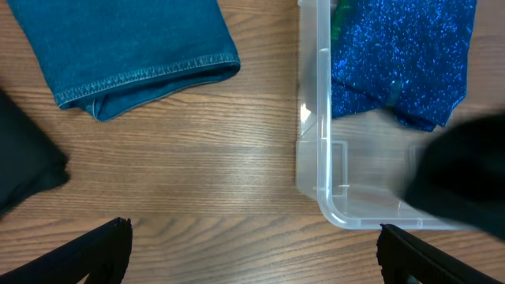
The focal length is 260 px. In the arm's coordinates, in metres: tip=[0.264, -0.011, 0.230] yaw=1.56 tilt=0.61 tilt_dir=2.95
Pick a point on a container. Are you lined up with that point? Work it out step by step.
Container: pixel (358, 149)
Where the gripper would land if lowered straight down: (228, 195)
Offset right in the image ~ 0.181 m
Offset up in the image ~ 0.065 m
Image right, in the arm's axes = (cos(yaw), sin(yaw)) = (cos(1.56), sin(1.56)) = (0.011, 1.000)
Image up, in the arm's axes = (-sin(yaw), cos(yaw)) = (-1.000, 0.011)
Move = offset right * image right + offset up * image up = 0.181 * (0.011, 1.000) + 0.065 * (-1.000, 0.011) = (-0.063, 0.182) m
Goal = tip + move = (0.264, -0.011) + (-0.063, 0.182) = (0.201, 0.171) m
Distance to move = sqrt((-0.063)**2 + 0.182**2) = 0.193 m
Lined up (within 0.02 m)? 0.193 >= 0.02, so no
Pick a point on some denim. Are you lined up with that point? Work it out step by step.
Denim: pixel (127, 50)
Where the gripper would land if lowered straight down: (228, 195)
Offset right in the image ~ -0.120 m
Offset up in the image ~ 0.162 m
Image right, in the arm's axes = (cos(yaw), sin(yaw)) = (cos(1.56), sin(1.56)) = (0.011, 1.000)
Image up, in the arm's axes = (-sin(yaw), cos(yaw)) = (-1.000, 0.011)
Move = offset right * image right + offset up * image up = -0.120 * (0.011, 1.000) + 0.162 * (-1.000, 0.011) = (-0.163, -0.118) m
Goal = tip + move = (0.264, -0.011) + (-0.163, -0.118) = (0.101, -0.129) m
Distance to move = sqrt((-0.163)**2 + (-0.118)**2) = 0.201 m
Lined up (within 0.02 m)? 0.201 >= 0.02, so no
